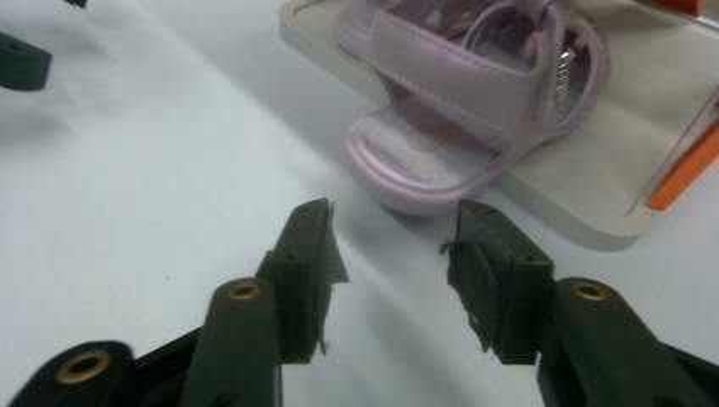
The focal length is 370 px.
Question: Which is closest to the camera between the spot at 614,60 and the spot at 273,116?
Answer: the spot at 273,116

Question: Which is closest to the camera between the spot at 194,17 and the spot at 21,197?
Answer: the spot at 21,197

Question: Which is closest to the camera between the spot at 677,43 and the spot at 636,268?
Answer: the spot at 636,268

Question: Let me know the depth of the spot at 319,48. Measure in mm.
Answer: 219 millimeters

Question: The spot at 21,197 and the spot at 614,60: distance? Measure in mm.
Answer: 334 millimeters

